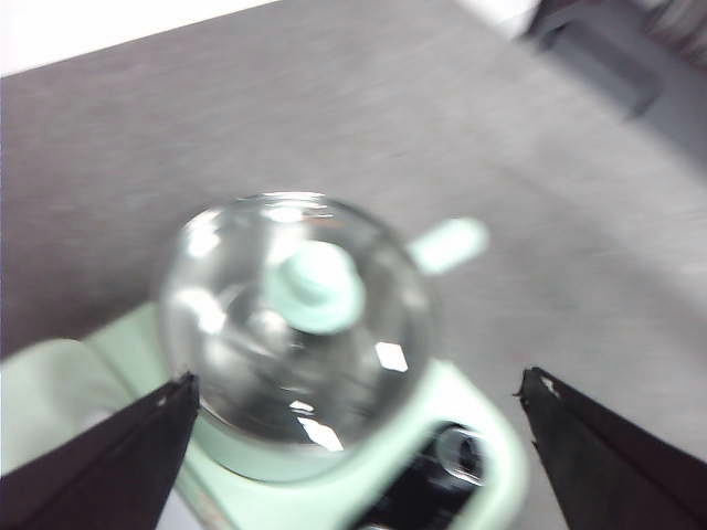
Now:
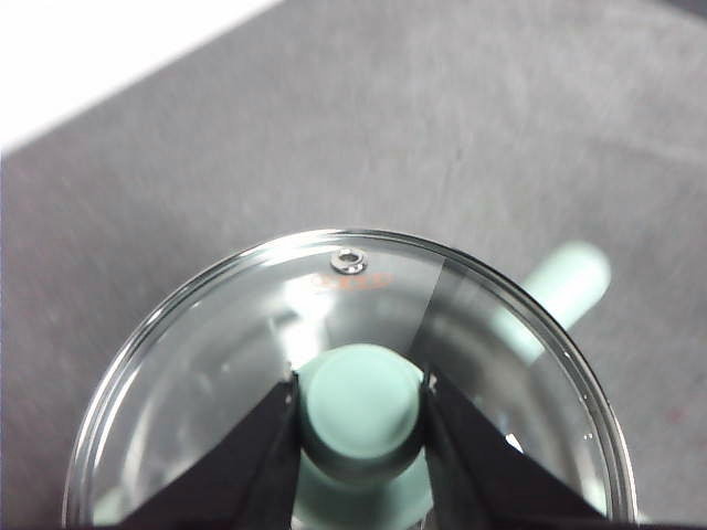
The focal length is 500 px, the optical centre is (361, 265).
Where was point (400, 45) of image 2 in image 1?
[368, 62]
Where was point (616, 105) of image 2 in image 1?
[521, 145]
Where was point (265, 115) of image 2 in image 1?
[252, 91]
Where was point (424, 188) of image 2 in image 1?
[370, 174]
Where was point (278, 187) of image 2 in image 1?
[256, 148]
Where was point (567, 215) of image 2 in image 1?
[470, 215]
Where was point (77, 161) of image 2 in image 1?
[89, 92]
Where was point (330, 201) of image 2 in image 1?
[296, 168]
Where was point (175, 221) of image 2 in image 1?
[168, 156]
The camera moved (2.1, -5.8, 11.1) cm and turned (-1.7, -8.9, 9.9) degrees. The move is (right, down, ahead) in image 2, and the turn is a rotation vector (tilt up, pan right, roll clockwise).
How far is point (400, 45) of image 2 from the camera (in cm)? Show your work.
Same point in image 1: (368, 62)
Lens distortion: small
Without the rotation = (368, 62) rotated by (1.7, 8.9, -9.9) degrees = (409, 38)
Parallax in x = 409 - 400 = 9 px, too small to triangulate
Depth: about 53.7 cm
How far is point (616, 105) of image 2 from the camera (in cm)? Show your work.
Same point in image 1: (521, 145)
Lens distortion: small
Without the rotation = (521, 145) rotated by (1.7, 8.9, -9.9) degrees = (587, 87)
Parallax in x = 587 - 616 = -29 px
Pixels from centre = 587 - 361 = 226 px
Depth = (focal length * move right - pixels from centre * move ahead) / parallax = (500 * 2.1 - 226 * 11.1) / (-29) = (1050 - 2508.6) / (-29) = -1458.6 / (-29) = 50.3 cm
